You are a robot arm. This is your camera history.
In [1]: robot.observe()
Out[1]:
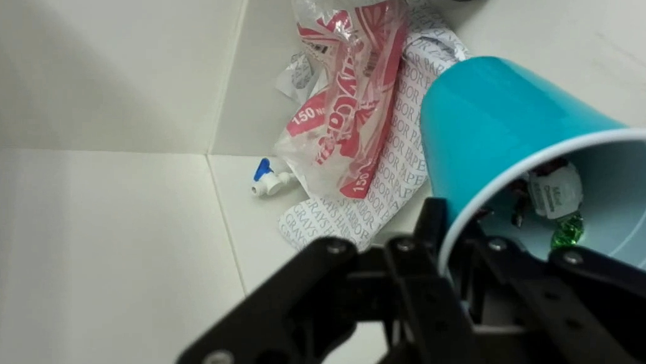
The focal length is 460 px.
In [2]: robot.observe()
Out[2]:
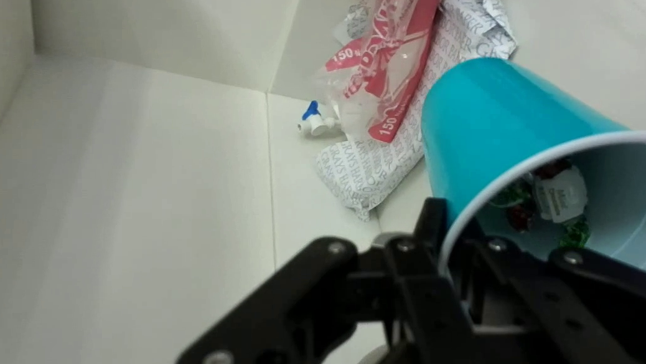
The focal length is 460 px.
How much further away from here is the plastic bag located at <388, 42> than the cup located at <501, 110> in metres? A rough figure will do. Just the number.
0.35
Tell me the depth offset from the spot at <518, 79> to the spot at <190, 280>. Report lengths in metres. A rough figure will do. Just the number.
0.40
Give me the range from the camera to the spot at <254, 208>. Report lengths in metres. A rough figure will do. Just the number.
0.68
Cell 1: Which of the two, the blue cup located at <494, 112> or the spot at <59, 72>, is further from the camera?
spot at <59, 72>
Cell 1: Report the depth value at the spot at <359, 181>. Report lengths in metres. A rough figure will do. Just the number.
0.54
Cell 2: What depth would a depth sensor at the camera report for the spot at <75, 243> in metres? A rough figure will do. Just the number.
0.55
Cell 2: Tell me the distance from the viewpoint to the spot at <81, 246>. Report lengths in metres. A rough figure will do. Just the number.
0.55
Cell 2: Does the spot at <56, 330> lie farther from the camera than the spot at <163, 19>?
nope
